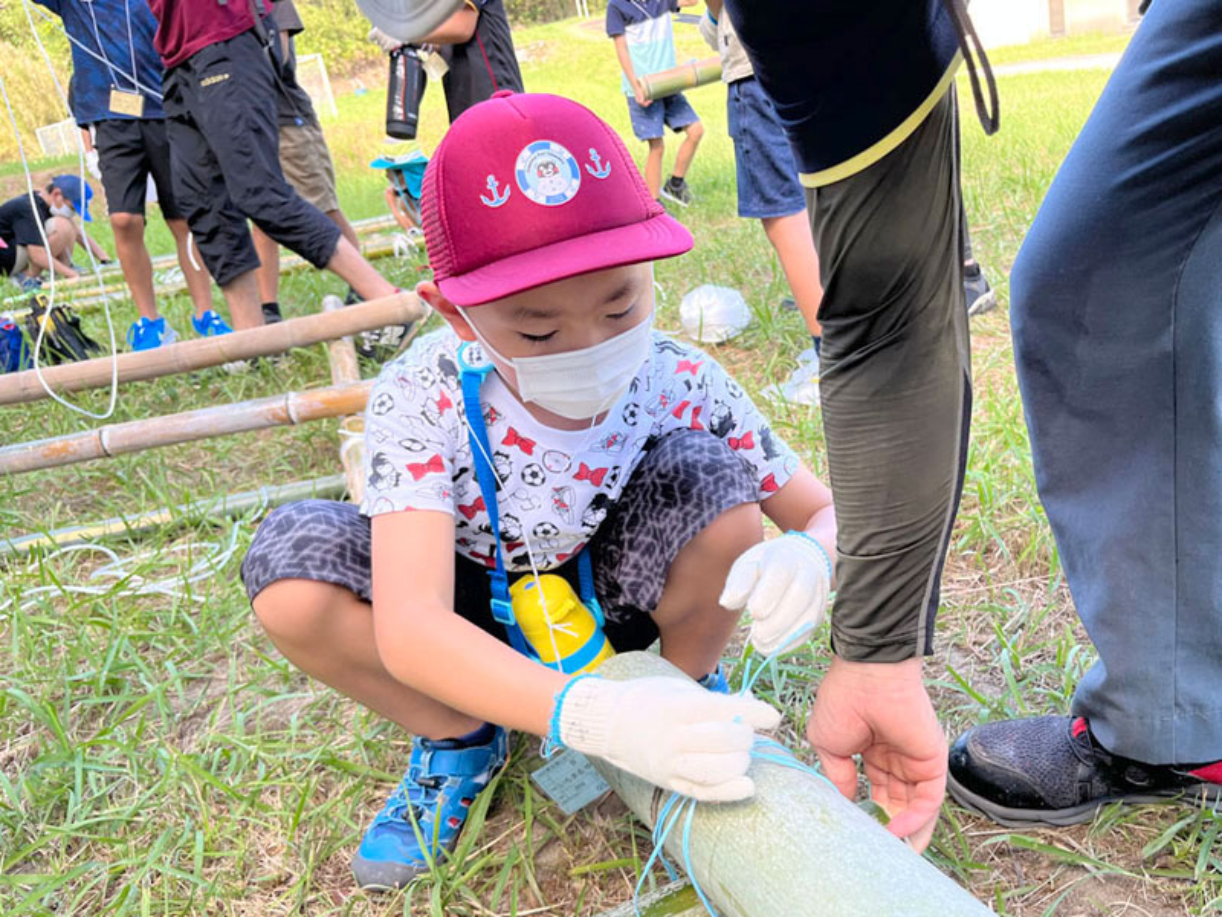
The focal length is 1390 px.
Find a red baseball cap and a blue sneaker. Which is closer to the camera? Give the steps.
Red baseball cap: pixel (536, 200), depth ≈ 103.8 cm
Blue sneaker: pixel (426, 810), depth ≈ 119.4 cm
Comparison: 103.8 < 119.4
Answer: red baseball cap
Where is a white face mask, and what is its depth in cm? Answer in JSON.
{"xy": [579, 372], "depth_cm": 108.1}
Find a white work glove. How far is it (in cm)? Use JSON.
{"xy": [665, 732], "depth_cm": 93.3}
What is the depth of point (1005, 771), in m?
1.135
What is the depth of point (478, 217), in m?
1.045
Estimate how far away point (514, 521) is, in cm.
118.6
